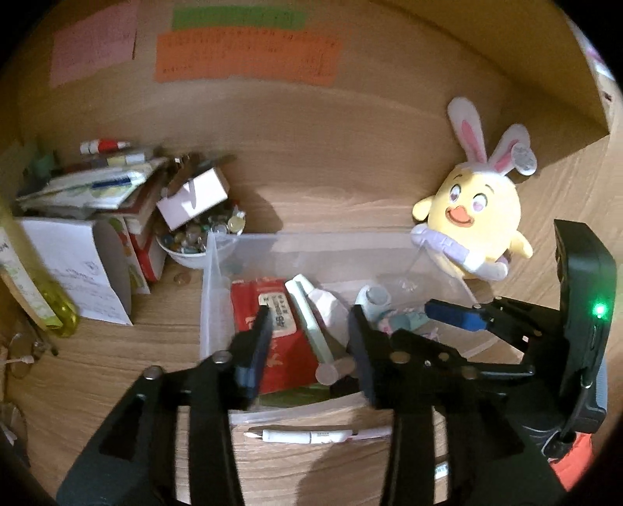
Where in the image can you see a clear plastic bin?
(312, 237)

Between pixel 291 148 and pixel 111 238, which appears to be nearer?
pixel 111 238

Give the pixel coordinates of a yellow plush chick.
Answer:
[474,226]

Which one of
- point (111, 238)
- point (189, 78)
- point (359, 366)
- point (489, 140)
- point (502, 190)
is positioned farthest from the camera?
point (489, 140)

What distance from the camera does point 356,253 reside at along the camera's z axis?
270 millimetres

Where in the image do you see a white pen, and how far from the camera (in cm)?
(304,435), 15.3 cm

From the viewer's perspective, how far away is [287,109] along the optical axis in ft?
0.802

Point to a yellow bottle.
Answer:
(34,296)

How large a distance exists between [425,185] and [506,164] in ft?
0.499

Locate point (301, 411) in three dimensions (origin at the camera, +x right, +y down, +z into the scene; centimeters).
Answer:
(-0.6, 9.2, 11.7)

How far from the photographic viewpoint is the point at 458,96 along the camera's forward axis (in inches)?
9.81

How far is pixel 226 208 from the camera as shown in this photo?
267mm

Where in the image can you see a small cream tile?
(278,315)

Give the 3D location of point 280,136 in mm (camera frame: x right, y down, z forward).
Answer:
(-38, -141, 266)

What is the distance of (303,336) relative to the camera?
0.631ft

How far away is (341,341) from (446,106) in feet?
1.169

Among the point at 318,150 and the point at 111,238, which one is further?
the point at 318,150

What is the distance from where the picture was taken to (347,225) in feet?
1.272

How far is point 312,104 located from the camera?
0.246 m

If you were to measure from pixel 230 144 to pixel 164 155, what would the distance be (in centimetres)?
8.7

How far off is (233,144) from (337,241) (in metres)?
0.170

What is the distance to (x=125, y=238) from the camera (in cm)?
18.1
